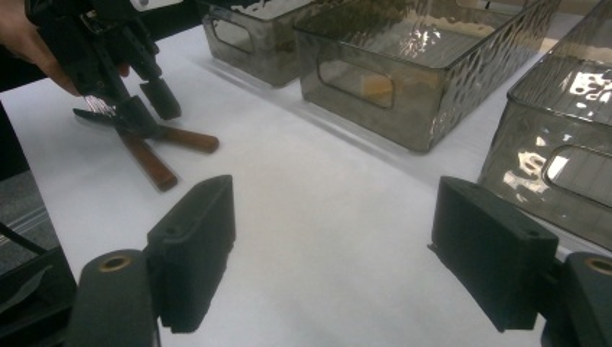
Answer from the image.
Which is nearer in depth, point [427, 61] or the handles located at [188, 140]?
The handles located at [188, 140]
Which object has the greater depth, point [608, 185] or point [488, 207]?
Point [608, 185]
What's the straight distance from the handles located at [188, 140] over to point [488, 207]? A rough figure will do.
0.27 m
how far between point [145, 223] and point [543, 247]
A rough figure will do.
0.24 m
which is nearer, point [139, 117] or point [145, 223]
Point [145, 223]
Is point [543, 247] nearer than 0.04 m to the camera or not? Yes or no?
No
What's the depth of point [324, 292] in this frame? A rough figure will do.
0.19 m
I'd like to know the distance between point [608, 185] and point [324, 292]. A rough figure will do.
0.16 m
